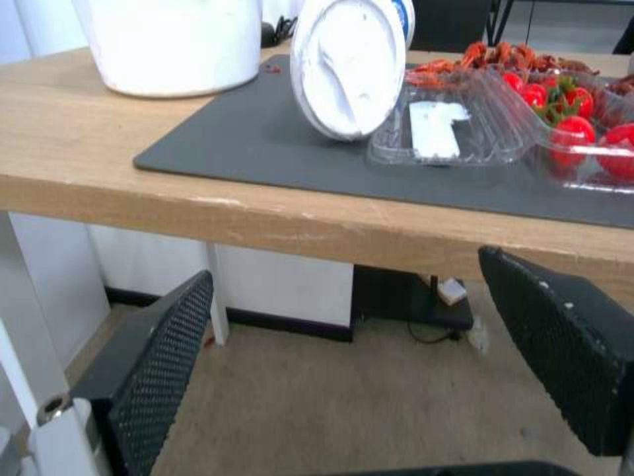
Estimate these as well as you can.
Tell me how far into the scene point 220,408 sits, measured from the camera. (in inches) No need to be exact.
36 inches

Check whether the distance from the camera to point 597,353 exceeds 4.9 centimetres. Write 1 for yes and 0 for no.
1

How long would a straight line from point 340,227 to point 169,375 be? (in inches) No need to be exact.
5 inches

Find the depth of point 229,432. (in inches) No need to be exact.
35 inches

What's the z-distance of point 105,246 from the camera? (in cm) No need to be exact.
109 centimetres

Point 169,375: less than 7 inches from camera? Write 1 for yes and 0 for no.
1

